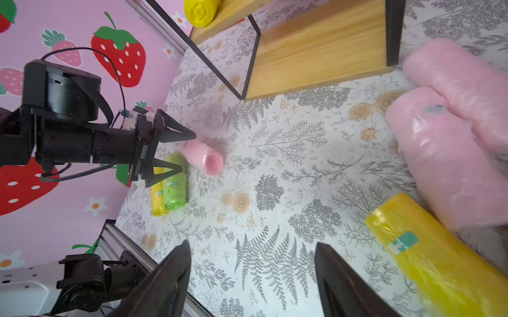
Taking the gripper as zero, is the light green roll located at 175,183's sideways error toward the camera's right or left? Return JSON.
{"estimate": "left"}
If someone viewed this photo upside down, would the yellow roll located at 200,10 look higher than the pale pink roll located at 443,145 to them? Return JSON.
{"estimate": "no"}
If a depth image from this camera shows near things brighter, would the pale pink roll located at 443,145 appear brighter than the yellow roll located at 200,10? Return JSON.
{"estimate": "yes"}
Which way should the camera pan to push the light green roll located at 175,183 out of the frame as quickly as possible: left or right? Return JSON.
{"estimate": "right"}
If this photo is mirrored horizontally, which side of the yellow roll located at 200,10 will the pale pink roll located at 443,145 be on, right or left? Return JSON.
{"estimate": "left"}
Which would a tape measure from the camera show a bigger reading for, the pale pink roll located at 443,145 or the yellow roll located at 200,10? Return JSON.
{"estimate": "the yellow roll"}
